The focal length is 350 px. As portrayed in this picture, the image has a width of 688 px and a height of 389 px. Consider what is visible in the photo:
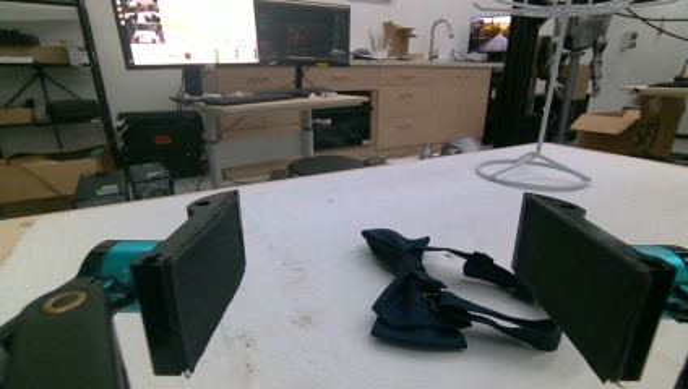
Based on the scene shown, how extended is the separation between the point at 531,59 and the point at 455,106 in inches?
50.67

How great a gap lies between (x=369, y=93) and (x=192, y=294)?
3.167 meters

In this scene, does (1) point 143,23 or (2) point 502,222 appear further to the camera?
(1) point 143,23

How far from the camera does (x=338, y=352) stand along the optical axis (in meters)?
0.171

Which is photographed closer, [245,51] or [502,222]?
[502,222]

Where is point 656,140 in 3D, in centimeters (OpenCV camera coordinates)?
(183.3, -31.2, 203.3)

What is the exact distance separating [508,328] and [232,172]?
264.9cm

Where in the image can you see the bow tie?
(430,295)

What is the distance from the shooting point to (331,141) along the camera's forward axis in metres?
3.142

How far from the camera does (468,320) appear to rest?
178mm

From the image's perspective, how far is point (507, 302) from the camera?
21.0 centimetres

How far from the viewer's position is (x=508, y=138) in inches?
98.46

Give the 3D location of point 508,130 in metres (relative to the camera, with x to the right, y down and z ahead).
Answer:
(1.188, -0.451, 2.498)

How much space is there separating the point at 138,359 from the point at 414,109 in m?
3.386

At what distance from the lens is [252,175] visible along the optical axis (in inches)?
107.26

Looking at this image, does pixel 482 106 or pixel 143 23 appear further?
pixel 482 106

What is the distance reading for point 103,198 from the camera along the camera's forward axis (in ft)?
4.032

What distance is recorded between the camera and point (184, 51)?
1.513m
